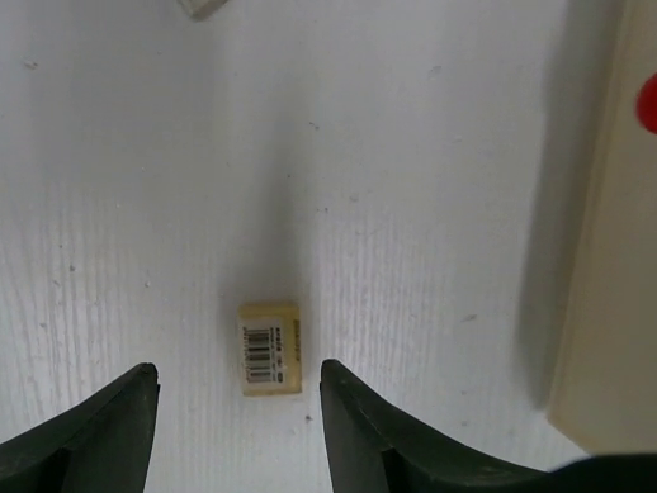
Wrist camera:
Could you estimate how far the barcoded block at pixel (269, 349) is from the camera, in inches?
Roughly 7.0 in.
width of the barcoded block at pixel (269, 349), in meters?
Roughly 0.021 m.
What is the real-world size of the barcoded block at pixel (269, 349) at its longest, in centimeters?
Roughly 3.3 cm.
